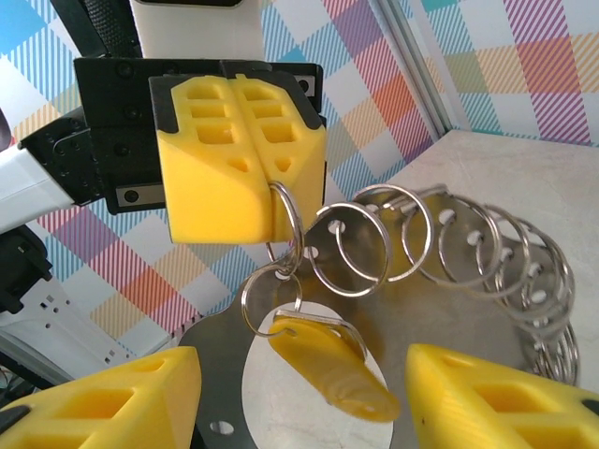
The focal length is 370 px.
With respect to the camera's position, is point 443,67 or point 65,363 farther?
point 443,67

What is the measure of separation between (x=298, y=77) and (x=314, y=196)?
83 millimetres

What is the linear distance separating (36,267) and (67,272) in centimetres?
38.5

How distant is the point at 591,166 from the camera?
52.7 centimetres

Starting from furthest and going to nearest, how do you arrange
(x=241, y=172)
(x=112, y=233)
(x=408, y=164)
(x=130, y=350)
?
(x=408, y=164) > (x=130, y=350) > (x=112, y=233) > (x=241, y=172)

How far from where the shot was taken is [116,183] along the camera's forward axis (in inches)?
6.18

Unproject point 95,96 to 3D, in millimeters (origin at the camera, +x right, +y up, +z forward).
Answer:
(-73, 47, 134)

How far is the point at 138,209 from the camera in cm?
16.6

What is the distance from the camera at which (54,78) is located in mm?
631

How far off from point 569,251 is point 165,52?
501 mm

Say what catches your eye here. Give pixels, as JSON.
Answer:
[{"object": "key", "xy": [332, 366]}, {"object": "small ring", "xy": [272, 299]}, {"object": "keyring", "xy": [468, 282]}]

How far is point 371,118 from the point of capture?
831 mm

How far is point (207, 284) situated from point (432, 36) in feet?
2.314

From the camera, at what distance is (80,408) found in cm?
7.0

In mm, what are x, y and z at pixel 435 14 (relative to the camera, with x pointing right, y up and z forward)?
(262, 394, 679)

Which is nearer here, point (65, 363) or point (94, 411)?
point (94, 411)

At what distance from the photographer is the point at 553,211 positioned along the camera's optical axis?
503 mm

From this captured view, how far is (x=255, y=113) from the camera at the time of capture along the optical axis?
11.9 centimetres
